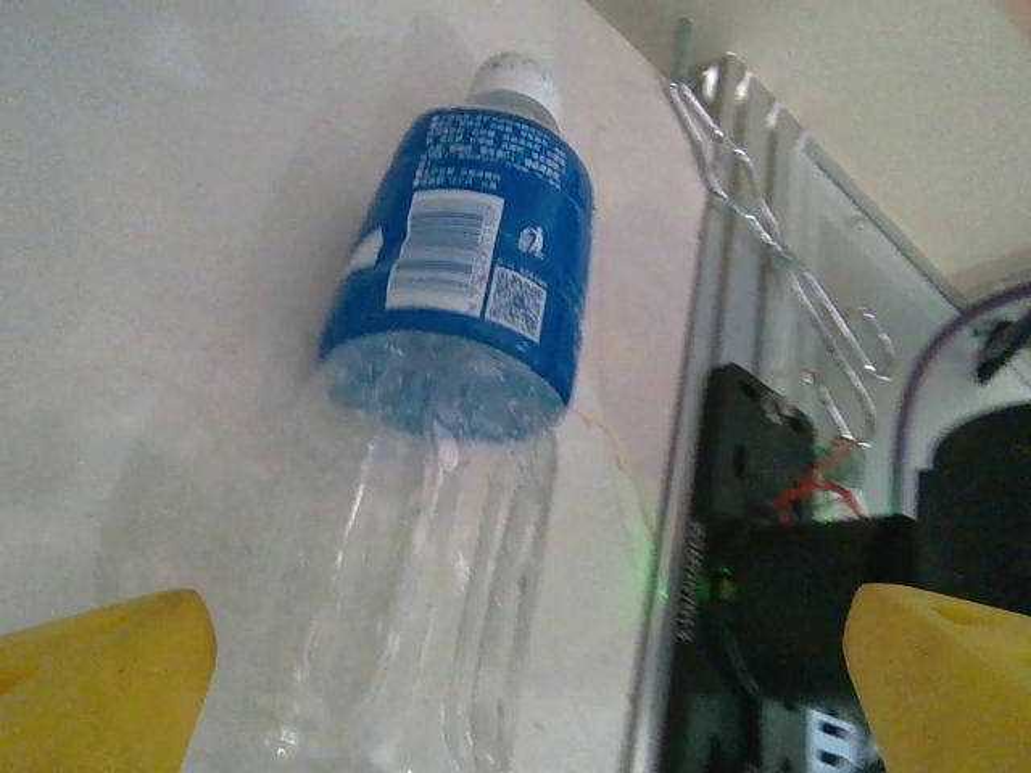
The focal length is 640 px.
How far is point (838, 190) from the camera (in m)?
0.41
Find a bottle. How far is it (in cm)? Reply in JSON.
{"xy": [384, 659], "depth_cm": 16.4}
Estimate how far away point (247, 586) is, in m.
0.15
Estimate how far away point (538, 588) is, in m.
0.20
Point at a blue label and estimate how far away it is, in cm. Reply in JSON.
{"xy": [474, 240], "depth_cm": 14.5}
